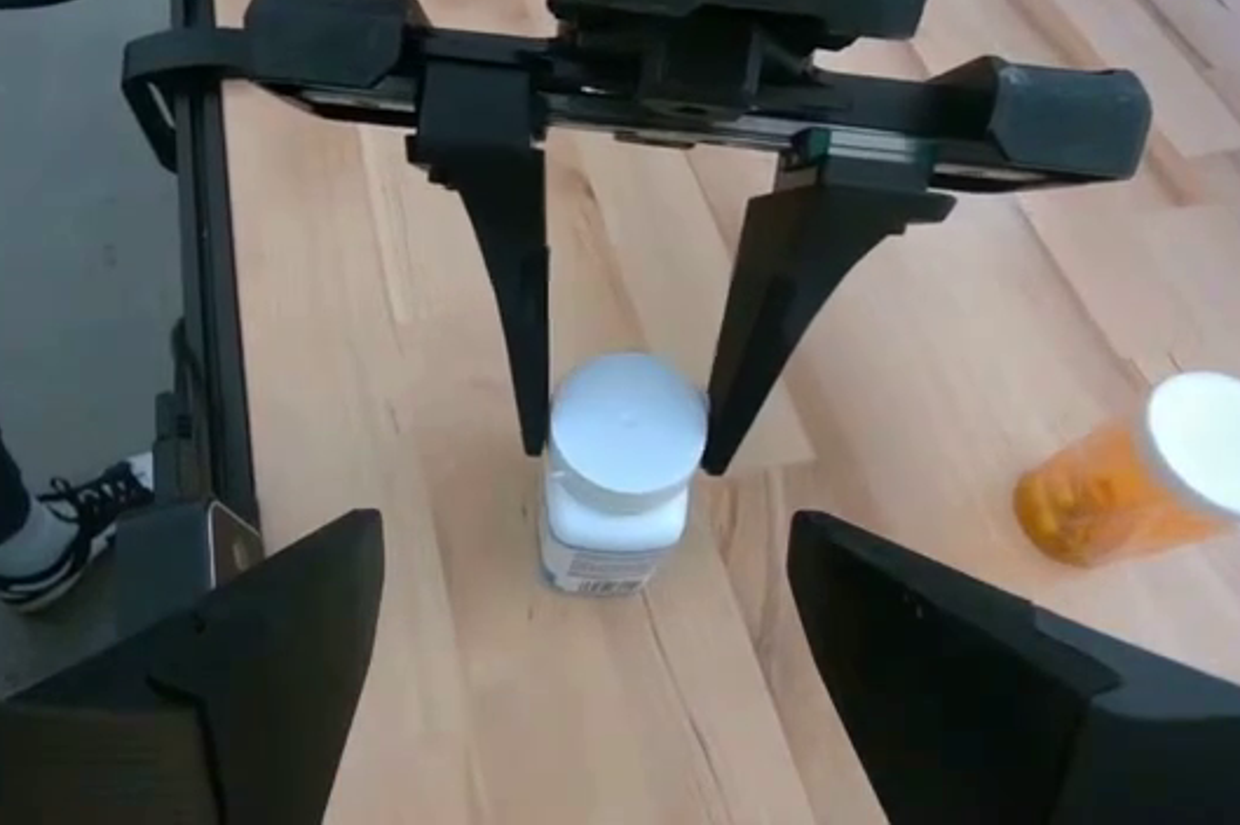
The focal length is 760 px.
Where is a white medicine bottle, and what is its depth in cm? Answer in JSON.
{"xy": [627, 406], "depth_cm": 18.5}
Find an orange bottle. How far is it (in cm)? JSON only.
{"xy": [1163, 483], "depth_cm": 20.8}
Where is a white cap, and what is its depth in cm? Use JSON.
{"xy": [1210, 416], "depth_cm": 21.2}
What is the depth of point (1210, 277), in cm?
32.0
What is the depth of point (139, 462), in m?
1.12
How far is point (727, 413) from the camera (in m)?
0.18
